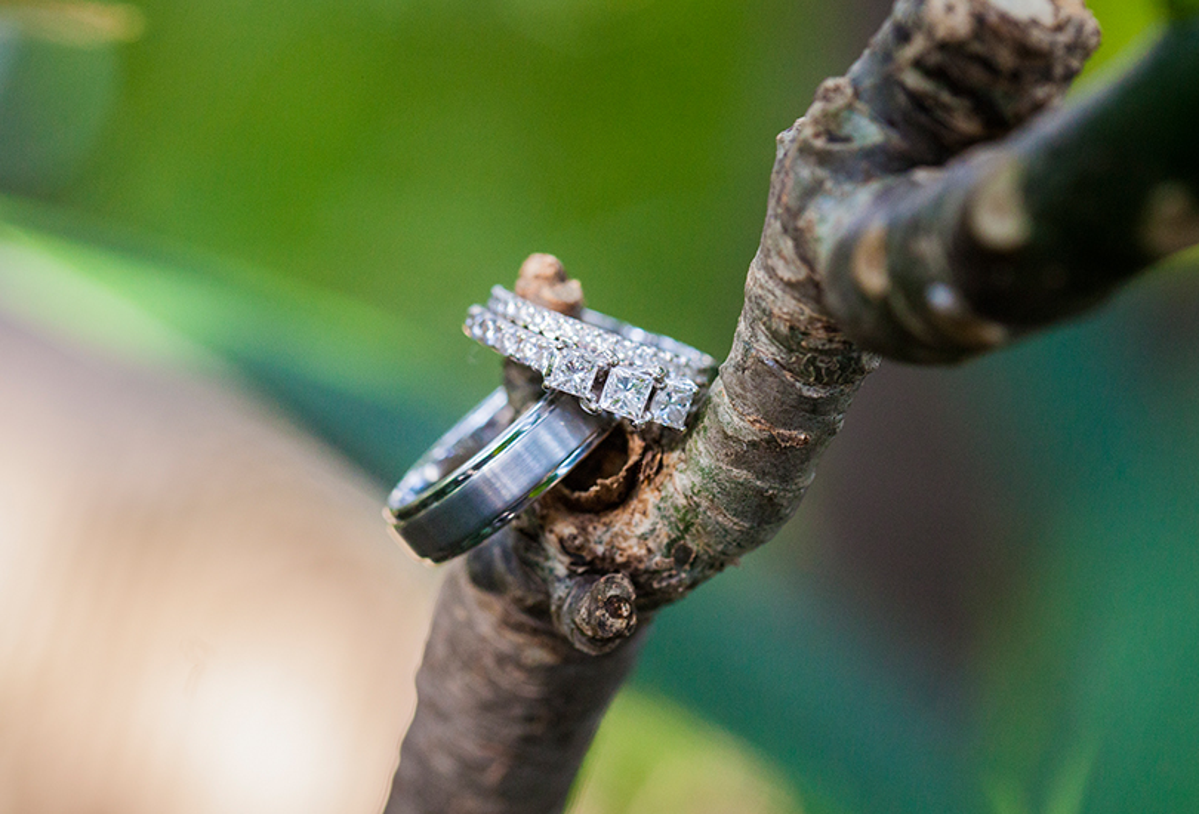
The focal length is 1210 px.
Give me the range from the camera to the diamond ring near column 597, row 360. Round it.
~0.10 metres.

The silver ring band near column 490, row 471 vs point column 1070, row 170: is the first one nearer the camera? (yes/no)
No.

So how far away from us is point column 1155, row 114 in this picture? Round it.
~0.06 metres.

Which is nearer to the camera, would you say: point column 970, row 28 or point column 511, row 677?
Point column 970, row 28.

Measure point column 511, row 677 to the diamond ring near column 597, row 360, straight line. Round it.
~0.03 metres.

